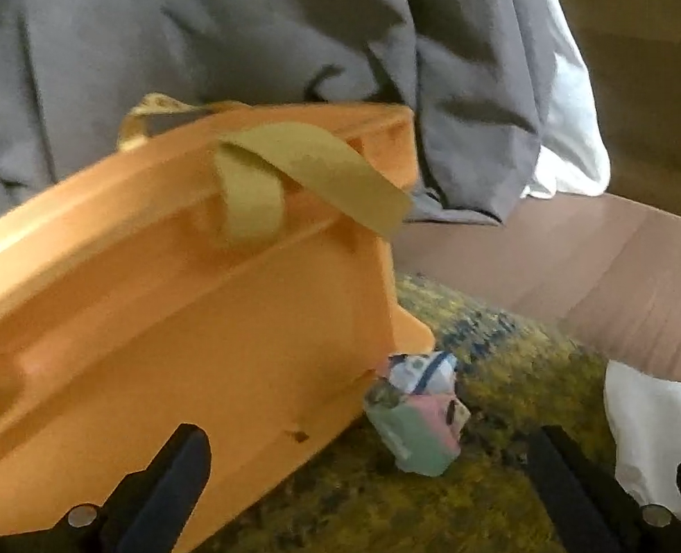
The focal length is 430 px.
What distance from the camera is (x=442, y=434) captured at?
16.7 centimetres

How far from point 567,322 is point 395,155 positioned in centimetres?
17.0

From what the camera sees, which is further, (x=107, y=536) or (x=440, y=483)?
(x=440, y=483)

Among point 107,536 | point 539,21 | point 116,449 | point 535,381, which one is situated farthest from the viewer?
point 539,21

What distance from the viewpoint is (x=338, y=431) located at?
0.646 ft

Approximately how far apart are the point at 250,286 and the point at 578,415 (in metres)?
0.170

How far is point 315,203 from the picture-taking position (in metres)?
0.146

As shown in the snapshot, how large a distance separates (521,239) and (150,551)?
0.357 metres

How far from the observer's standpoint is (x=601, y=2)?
0.301 m

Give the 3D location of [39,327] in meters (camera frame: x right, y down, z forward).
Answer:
(-0.085, 0.012, 0.097)

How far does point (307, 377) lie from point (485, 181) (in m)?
0.271

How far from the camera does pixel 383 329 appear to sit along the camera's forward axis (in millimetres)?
215

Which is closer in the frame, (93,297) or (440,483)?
(93,297)

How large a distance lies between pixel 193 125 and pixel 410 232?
8.51 inches

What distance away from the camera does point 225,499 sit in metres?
0.170

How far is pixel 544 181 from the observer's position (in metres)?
0.402

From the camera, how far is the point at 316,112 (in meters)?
0.216

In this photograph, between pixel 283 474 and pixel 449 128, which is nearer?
pixel 283 474

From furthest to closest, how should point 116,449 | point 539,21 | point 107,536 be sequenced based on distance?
point 539,21
point 116,449
point 107,536

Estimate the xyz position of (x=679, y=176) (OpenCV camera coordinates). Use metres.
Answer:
(0.341, -0.111, 0.325)

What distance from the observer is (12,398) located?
0.096m

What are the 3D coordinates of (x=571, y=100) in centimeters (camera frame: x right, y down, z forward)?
(23.7, -19.0, 37.3)

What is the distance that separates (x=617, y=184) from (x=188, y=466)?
47.7 centimetres
